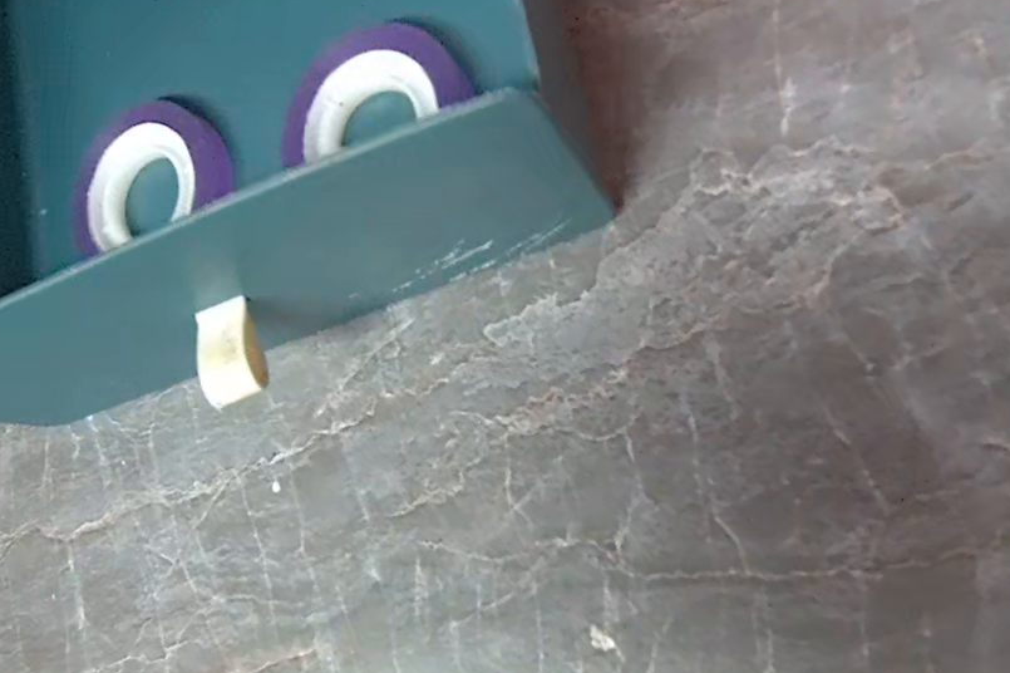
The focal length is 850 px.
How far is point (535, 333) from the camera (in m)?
0.21
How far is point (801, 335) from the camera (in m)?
0.18
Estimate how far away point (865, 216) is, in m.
0.18
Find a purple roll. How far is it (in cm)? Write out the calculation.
Location: (384, 60)
Endpoints: (289, 114), (449, 50)
Apparent size = sqrt((449 - 289)^2 + (114 - 50)^2) = 172 px
Physical size ≈ 4.7 cm
Distance from the camera = focal length * physical size / apparent size = 850 * 4.7 / 172 = 23.2 cm
